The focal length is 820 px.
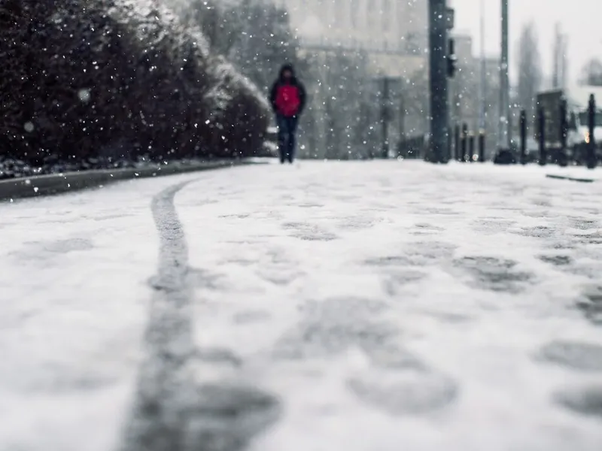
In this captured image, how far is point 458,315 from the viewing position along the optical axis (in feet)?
9.78

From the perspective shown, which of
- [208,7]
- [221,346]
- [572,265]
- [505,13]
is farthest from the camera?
[208,7]

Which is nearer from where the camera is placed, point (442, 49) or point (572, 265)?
point (572, 265)

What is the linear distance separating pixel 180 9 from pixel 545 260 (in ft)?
83.8

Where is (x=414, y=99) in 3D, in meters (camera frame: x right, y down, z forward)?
(8.38, -9.33, 60.50)

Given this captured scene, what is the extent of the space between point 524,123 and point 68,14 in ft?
30.8

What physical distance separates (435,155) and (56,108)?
10.7 meters

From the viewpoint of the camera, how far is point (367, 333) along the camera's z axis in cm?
271

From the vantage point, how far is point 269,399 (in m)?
2.08

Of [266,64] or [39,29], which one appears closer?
[39,29]

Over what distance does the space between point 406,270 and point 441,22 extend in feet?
50.6

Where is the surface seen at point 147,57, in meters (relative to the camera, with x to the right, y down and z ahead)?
(-2.38, -2.61, 12.70)

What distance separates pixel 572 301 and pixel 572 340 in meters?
0.62

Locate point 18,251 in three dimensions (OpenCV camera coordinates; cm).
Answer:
(-161, 15, 466)

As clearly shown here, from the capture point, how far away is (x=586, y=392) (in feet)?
7.00

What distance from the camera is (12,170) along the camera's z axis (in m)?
9.66

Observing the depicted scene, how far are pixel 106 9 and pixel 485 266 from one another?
8.64 meters

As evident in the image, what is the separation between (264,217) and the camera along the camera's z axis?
6.37 meters

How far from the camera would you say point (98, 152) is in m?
11.6

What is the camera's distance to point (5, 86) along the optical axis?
8.89m

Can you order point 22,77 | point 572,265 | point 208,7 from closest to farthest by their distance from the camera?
point 572,265 < point 22,77 < point 208,7

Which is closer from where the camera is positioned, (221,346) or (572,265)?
(221,346)

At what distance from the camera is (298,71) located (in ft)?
152
